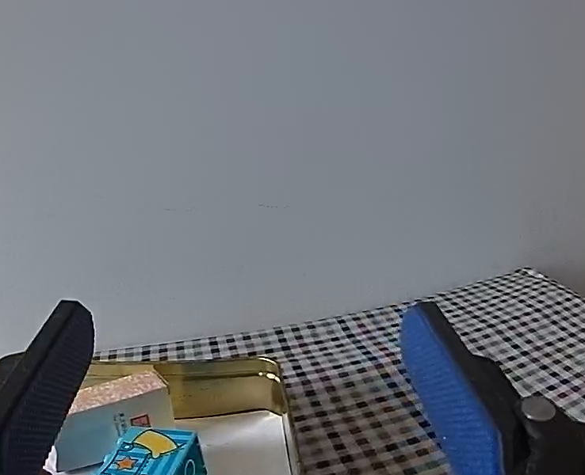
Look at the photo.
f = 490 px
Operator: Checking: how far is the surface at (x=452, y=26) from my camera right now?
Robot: 413 mm
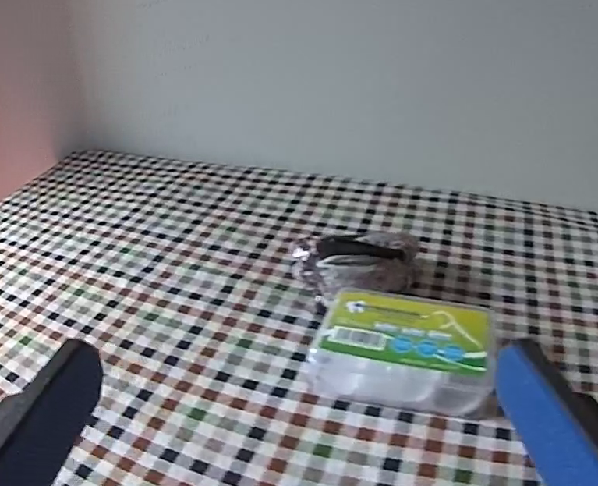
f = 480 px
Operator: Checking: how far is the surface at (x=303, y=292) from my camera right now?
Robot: 276 mm
